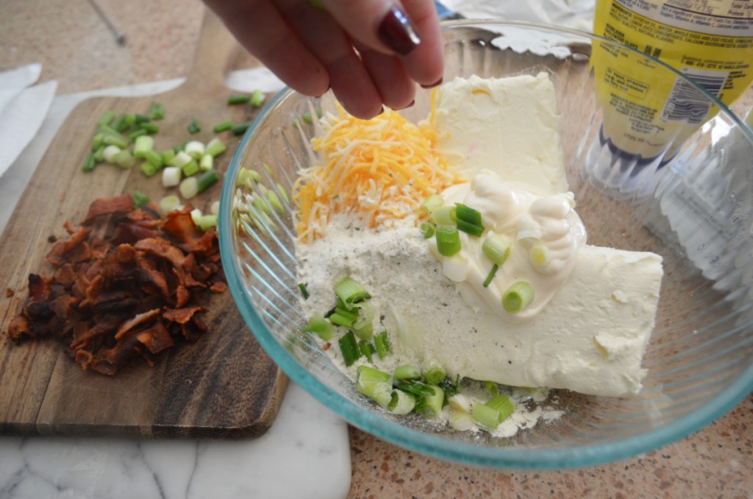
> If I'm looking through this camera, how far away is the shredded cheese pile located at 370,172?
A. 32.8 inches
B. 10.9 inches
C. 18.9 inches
B.
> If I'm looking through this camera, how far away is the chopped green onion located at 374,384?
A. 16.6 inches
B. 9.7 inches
B.
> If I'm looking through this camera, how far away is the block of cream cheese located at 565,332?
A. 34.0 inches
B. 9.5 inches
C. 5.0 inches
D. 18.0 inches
B.
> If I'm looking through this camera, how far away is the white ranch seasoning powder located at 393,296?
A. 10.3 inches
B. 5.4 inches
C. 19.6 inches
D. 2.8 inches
A.
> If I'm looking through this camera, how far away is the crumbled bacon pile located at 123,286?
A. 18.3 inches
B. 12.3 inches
B.
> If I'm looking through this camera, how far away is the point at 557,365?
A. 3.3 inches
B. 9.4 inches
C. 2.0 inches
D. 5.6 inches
B.
